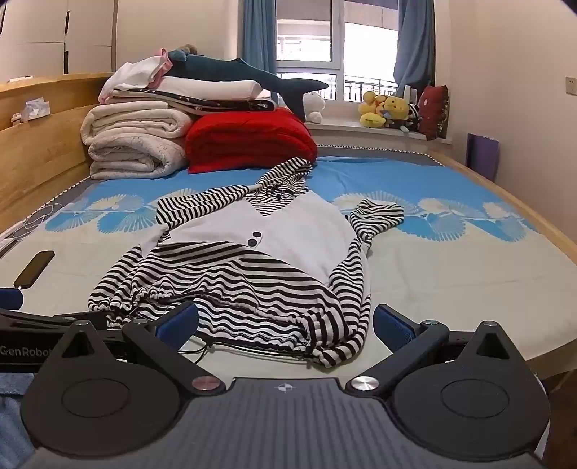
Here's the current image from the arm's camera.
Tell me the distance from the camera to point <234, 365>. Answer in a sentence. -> Point <234, 365> sits about 13.3 inches away.
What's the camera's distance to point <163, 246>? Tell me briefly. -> Estimated at 21.5 inches.
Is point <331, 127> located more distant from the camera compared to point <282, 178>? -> yep
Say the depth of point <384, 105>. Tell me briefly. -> Approximately 61.1 inches.
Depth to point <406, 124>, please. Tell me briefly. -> Estimated at 62.5 inches.
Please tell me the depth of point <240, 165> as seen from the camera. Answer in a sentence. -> It's roughly 45.4 inches from the lens.
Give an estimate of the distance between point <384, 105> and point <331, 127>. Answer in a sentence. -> It's about 17.1 inches.
